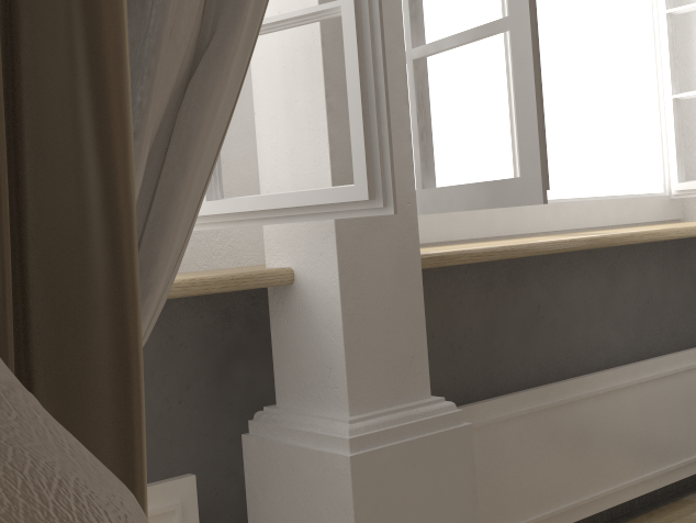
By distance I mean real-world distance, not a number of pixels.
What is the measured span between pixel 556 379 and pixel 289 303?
1125 millimetres

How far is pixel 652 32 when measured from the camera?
3.22m

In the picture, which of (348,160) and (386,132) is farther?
(348,160)

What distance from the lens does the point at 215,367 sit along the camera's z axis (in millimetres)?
1910

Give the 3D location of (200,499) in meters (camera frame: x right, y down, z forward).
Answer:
(-0.29, 0.46, 1.88)

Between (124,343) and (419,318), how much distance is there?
99 cm

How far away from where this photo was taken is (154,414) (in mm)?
1814

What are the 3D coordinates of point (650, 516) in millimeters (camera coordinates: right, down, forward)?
(835, 708, 2795)

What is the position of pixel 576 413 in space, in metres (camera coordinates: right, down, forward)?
(0.57, 0.38, 2.51)

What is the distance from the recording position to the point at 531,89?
1.69 m

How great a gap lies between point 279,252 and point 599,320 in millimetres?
1318

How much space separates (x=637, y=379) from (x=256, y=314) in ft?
3.94

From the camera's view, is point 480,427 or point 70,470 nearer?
point 70,470

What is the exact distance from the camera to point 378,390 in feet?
5.58

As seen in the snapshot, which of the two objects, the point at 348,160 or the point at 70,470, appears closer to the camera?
the point at 70,470

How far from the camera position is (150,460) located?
1.81m

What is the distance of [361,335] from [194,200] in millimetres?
692

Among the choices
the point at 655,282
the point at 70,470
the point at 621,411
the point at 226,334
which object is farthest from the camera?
the point at 655,282

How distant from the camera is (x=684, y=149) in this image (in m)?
3.28

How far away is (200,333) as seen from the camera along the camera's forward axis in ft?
6.19

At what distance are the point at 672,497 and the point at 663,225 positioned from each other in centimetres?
80

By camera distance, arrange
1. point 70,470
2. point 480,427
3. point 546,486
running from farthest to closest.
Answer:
point 546,486 > point 480,427 > point 70,470

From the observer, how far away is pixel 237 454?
194 cm
